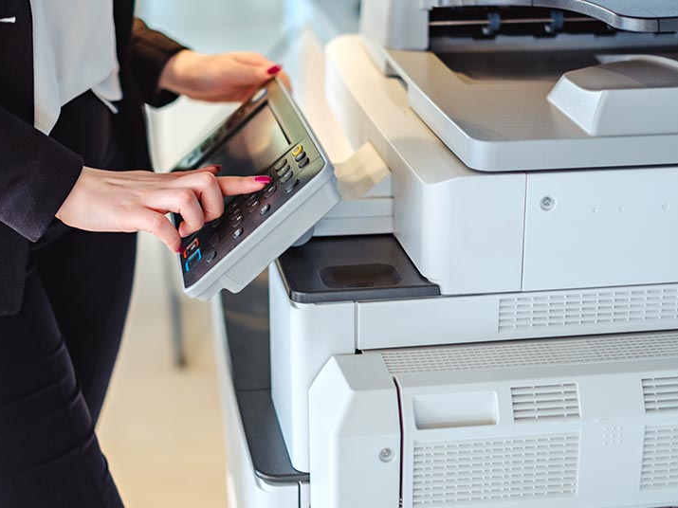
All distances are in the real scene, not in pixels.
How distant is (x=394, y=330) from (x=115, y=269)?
422mm

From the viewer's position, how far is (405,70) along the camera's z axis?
965mm

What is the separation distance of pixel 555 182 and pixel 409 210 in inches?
5.2

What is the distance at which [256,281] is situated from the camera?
126 cm

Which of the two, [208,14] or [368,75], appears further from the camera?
[208,14]

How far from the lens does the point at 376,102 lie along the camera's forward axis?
3.27 ft

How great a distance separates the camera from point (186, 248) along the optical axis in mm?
822

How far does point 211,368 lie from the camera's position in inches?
84.6

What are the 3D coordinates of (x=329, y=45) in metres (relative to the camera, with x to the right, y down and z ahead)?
(-0.01, -0.29, 1.29)

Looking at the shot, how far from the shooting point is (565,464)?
0.78 m

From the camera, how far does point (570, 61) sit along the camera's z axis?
1.02m

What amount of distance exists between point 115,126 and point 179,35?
3.47 metres

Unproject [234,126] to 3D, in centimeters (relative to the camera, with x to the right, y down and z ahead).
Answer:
(-11, -14, 103)

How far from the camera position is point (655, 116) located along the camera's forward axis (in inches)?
30.3

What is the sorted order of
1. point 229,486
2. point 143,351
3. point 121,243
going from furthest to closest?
point 143,351 > point 229,486 > point 121,243

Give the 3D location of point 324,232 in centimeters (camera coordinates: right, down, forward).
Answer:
(-1, -2, 88)

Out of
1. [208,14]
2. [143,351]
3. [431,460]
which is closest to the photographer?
[431,460]

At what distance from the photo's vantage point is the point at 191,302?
95.9 inches

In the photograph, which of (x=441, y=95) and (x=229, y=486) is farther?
(x=229, y=486)

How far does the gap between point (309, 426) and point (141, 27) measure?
67 centimetres

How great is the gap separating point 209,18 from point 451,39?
3.78 metres

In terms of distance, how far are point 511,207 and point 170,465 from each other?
4.03 ft
